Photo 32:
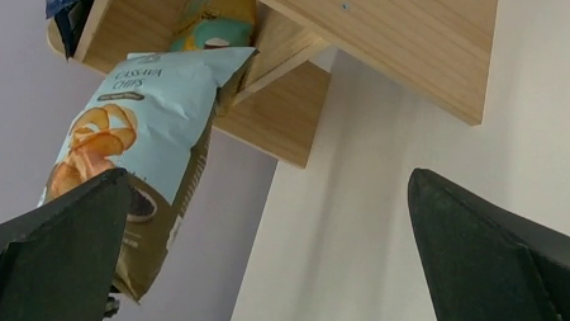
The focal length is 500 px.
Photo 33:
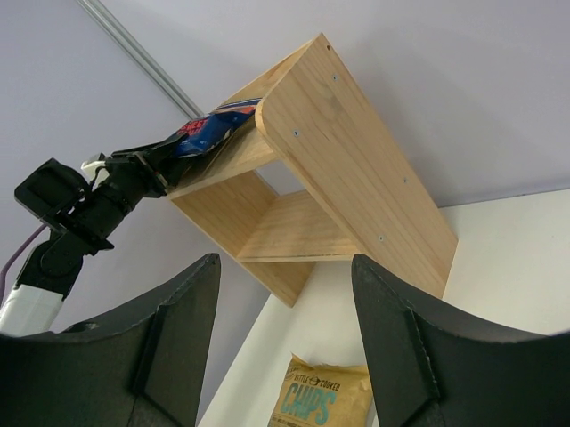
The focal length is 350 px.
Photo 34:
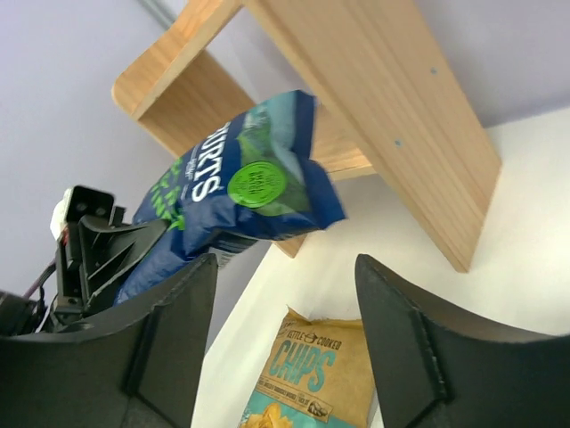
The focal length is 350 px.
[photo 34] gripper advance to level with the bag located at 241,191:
4.4 centimetres.
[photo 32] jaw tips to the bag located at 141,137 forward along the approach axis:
18.7 centimetres.
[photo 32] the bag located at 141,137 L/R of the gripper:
Left.
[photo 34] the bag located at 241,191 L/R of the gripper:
Left.
